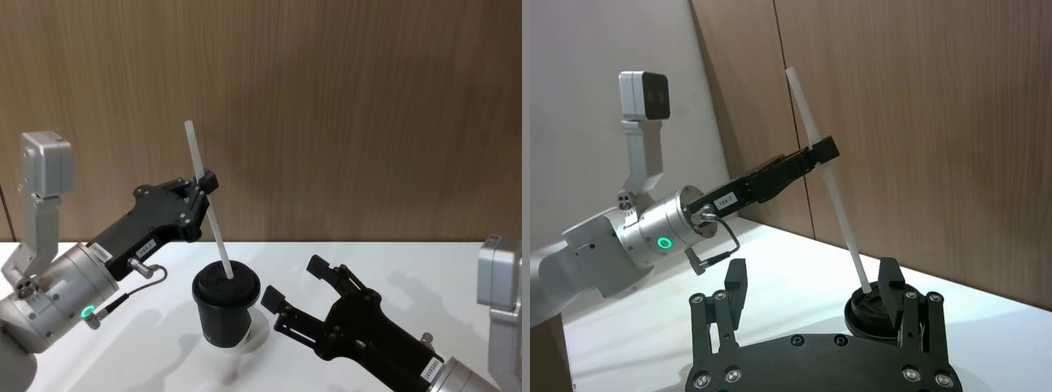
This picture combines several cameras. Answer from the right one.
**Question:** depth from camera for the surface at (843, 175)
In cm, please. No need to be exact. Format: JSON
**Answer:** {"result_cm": 63}

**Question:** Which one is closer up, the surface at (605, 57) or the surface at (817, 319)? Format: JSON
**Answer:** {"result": "surface at (817, 319)"}

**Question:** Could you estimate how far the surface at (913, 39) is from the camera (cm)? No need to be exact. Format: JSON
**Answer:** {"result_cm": 44}

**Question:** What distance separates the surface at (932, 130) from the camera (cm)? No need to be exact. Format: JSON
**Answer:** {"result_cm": 46}

